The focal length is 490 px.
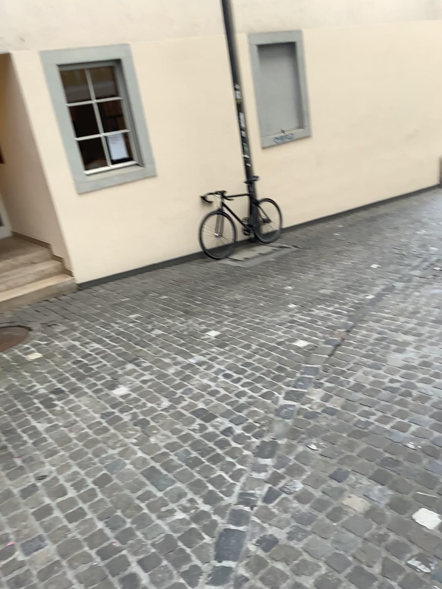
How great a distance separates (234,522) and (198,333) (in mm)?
2217

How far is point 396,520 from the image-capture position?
6.42 feet

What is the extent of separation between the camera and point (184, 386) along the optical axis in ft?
11.0

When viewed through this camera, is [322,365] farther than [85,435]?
Yes

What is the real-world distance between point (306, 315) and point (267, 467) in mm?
2097

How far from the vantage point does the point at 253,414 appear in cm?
291

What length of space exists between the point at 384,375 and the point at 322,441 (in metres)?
0.81

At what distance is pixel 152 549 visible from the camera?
6.59 ft

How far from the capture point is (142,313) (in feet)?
16.0

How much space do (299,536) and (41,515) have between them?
119 cm

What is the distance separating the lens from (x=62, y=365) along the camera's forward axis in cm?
391

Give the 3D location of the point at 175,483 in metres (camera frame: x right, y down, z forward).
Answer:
(-0.22, 0.95, 2.39)

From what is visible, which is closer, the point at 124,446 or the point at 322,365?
the point at 124,446

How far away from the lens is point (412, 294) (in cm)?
448

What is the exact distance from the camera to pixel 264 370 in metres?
3.44

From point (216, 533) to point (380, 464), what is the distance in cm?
83

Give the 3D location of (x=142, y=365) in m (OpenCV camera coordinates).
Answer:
(-0.59, 0.59, 3.73)

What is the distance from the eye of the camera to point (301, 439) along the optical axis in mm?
2605

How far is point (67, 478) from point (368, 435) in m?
1.57

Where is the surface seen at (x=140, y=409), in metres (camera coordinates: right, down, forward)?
(-0.50, 0.77, 3.11)
